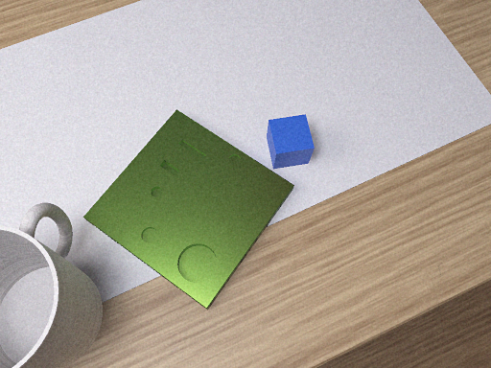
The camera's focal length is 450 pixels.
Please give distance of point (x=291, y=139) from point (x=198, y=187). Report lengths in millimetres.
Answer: 89
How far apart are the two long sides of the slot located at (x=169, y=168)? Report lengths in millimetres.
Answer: 7
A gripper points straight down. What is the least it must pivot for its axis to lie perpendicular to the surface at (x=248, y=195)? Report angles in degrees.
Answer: 0
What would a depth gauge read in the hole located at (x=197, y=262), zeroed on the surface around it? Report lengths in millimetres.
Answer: 8
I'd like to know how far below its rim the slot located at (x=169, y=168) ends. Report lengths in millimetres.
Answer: 8
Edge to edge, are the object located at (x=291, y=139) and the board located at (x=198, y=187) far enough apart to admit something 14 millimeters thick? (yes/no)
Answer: no
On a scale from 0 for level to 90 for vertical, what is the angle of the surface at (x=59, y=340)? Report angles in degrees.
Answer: 88
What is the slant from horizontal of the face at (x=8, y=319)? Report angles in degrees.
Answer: 0
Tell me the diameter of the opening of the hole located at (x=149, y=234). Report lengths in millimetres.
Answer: 13
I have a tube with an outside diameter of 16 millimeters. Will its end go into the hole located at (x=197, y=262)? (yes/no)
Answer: yes
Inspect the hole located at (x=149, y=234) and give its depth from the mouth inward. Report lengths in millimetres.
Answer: 4
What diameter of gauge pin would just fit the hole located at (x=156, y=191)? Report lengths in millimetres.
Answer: 10
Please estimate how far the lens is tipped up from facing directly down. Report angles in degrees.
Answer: 21
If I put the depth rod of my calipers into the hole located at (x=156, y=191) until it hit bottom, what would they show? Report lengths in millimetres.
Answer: 6
